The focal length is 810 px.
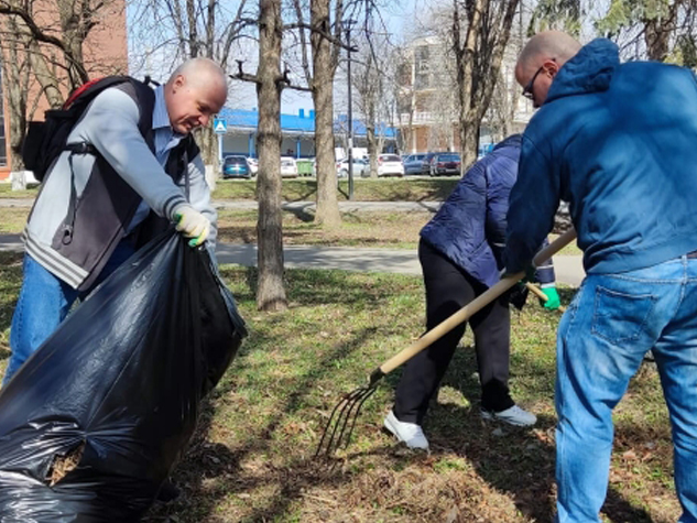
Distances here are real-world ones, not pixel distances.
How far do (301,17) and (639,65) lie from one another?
1027 centimetres

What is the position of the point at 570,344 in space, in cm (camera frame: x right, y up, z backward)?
(67, -25, -243)

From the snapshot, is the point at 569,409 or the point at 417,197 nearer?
the point at 569,409

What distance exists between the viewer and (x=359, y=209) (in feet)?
60.4

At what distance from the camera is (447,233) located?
3.62 m

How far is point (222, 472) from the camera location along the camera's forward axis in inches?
135

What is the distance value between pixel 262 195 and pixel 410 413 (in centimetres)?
304

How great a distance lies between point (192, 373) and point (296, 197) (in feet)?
63.9

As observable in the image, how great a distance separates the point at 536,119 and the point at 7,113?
166 feet

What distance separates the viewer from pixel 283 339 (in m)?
5.63

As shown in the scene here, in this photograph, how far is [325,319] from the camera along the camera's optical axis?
6307 mm

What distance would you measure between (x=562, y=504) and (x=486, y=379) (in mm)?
1422

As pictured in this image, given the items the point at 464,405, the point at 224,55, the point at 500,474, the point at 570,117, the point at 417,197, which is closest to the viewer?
the point at 570,117

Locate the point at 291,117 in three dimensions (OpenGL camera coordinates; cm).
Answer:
(-422, 1066, -5981)

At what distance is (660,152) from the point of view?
2.27 metres

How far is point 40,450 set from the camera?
2.39 m

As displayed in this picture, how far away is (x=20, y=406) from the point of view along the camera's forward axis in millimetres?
2450

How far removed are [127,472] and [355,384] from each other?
2237 millimetres

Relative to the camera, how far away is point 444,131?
55707 millimetres

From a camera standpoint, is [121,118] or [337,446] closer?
[121,118]

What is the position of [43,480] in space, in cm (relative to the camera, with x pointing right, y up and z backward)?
(-89, -64, -237)

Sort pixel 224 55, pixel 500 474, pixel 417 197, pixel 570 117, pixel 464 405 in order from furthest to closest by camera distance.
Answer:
pixel 417 197
pixel 224 55
pixel 464 405
pixel 500 474
pixel 570 117

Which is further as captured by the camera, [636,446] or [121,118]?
[636,446]
